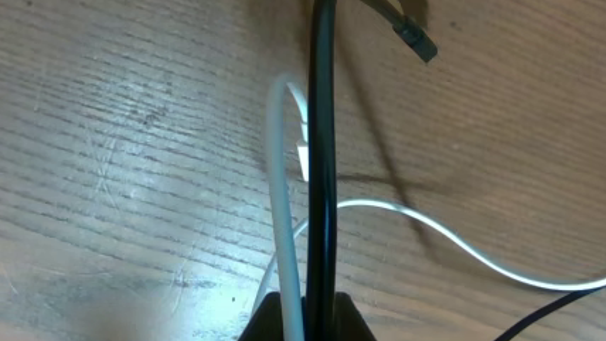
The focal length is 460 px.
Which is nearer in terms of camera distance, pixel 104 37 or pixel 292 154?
pixel 104 37

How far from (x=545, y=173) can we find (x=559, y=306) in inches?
3.43

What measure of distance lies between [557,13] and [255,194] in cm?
15.3

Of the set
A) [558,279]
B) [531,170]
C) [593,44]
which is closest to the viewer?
[593,44]

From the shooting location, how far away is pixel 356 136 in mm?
203

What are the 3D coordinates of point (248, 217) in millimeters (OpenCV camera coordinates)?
(-25, 21, 212)

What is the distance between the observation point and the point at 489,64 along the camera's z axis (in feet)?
0.648

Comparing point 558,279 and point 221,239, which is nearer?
point 221,239

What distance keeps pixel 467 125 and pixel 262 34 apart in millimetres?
100

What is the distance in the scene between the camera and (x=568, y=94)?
0.207 m

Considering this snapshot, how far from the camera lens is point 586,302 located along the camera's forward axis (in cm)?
25.9

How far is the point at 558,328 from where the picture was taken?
26.4cm

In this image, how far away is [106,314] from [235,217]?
0.264ft

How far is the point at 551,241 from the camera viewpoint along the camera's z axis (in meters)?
0.239

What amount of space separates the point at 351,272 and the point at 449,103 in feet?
0.310

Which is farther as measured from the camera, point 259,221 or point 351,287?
point 351,287

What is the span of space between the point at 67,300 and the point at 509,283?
22.3cm

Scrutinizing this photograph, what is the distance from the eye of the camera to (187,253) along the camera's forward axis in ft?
0.707

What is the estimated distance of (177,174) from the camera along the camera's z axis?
0.656 feet

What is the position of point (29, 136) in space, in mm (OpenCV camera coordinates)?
(-111, -14, 186)

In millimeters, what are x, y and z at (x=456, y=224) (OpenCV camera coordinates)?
(76, 27, 228)

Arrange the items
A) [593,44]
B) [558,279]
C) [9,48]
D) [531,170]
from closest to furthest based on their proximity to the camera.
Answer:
1. [9,48]
2. [593,44]
3. [531,170]
4. [558,279]

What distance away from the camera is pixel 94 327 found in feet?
0.737
